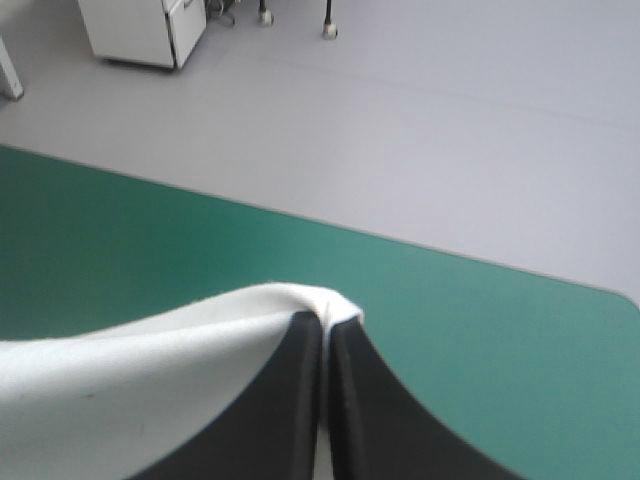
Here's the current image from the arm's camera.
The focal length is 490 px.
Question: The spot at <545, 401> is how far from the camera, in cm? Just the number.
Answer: 53.0

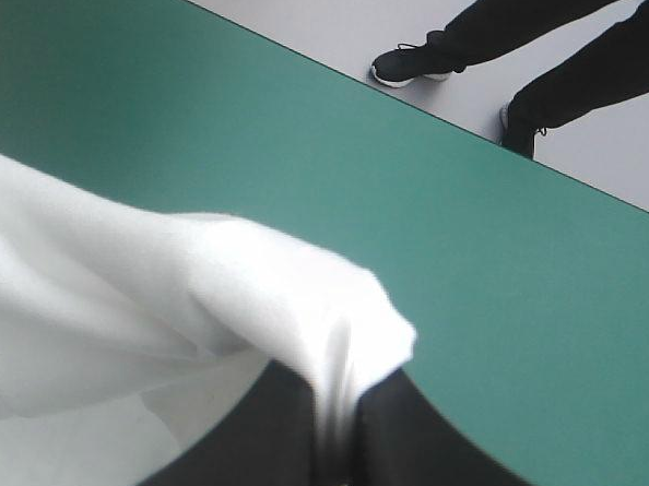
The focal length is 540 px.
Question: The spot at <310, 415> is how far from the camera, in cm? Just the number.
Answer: 8.3

